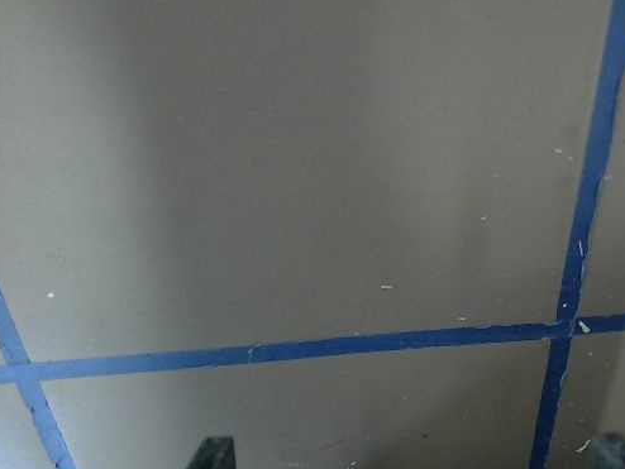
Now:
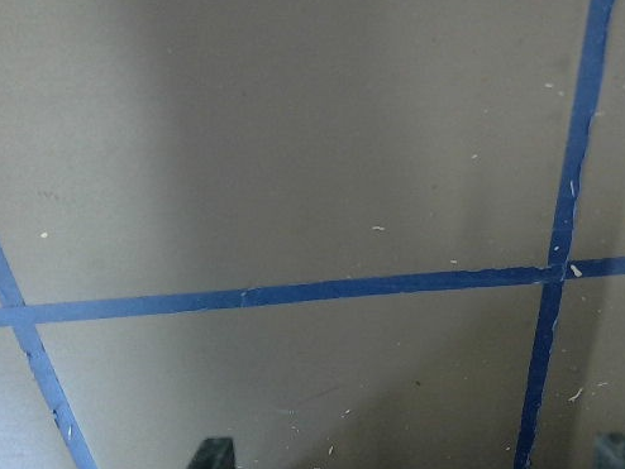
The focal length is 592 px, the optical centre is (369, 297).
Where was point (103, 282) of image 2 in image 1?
[109, 340]
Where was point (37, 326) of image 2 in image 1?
[41, 383]
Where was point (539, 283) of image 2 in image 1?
[547, 339]
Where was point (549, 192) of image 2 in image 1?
[558, 252]
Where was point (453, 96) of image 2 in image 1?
[463, 161]
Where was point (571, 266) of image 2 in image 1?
[579, 322]
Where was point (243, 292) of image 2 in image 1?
[250, 349]
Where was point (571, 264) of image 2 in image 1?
[579, 321]
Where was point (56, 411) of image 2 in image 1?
[58, 465]
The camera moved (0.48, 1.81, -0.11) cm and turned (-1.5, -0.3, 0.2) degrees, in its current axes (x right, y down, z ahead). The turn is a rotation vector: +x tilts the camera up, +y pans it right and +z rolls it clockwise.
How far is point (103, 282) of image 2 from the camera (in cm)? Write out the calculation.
Same point in image 1: (109, 340)
Lens distortion: small
With the camera's turn undone = (109, 340) rotated by (1.5, 0.3, -0.2) degrees = (113, 325)
Shift in y = 325 - 282 = 43 px
Pixels from centre = 325 - 297 = 28 px
Depth = (focal length * move down - pixels from centre * move ahead) / shift = (592 * 1.81 - 28 * (-0.11)) / 43 = (1071.52 - (-3.08)) / 43 = 1074.6 / 43 = 25.0 cm
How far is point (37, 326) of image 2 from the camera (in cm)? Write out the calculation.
Same point in image 1: (41, 383)
Lens distortion: small
With the camera's turn undone = (41, 383) rotated by (1.5, 0.3, -0.2) degrees = (46, 368)
Shift in y = 368 - 326 = 42 px
Pixels from centre = 368 - 297 = 71 px
Depth = (focal length * move down - pixels from centre * move ahead) / shift = (592 * 1.81 - 71 * (-0.11)) / 42 = (1071.52 - (-7.81)) / 42 = 1079.33 / 42 = 25.7 cm
